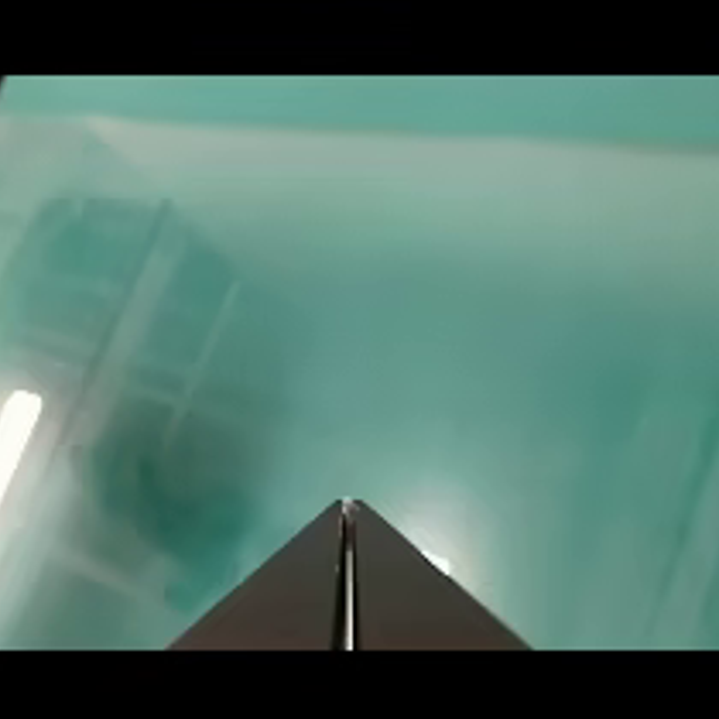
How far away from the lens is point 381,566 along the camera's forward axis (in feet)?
0.436

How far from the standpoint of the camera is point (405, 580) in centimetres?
12.7

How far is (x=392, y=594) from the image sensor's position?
0.122 meters

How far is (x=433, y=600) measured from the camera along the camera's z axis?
11.9 centimetres

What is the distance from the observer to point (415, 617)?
0.113m

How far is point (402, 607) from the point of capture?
0.117 m

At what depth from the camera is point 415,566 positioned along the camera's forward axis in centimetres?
13.3

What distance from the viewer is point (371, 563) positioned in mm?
135
